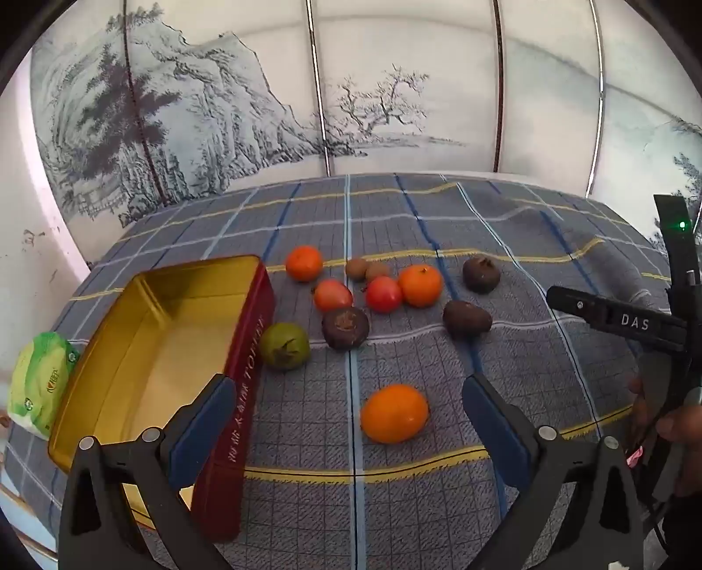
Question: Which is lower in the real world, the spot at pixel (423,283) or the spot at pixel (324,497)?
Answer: The spot at pixel (324,497)

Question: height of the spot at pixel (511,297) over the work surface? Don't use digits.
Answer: Zero inches

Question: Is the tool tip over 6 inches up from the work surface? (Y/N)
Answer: N

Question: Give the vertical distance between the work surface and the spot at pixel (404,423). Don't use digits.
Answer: One inch

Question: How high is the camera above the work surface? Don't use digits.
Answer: Seven inches

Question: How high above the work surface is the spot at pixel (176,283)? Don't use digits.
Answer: One inch

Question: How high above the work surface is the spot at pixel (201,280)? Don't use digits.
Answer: One inch

